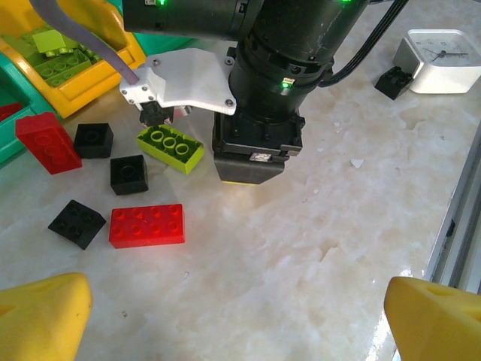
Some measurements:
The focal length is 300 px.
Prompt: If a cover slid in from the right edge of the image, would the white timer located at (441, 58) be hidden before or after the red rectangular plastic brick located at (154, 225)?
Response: Before

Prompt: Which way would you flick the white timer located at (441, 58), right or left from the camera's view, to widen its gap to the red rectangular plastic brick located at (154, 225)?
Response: Right

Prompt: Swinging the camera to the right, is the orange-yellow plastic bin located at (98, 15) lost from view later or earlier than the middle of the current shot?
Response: Earlier

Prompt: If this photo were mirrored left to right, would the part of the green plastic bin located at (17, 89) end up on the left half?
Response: No

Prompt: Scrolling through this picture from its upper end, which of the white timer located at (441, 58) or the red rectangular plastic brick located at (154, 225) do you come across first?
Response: The white timer

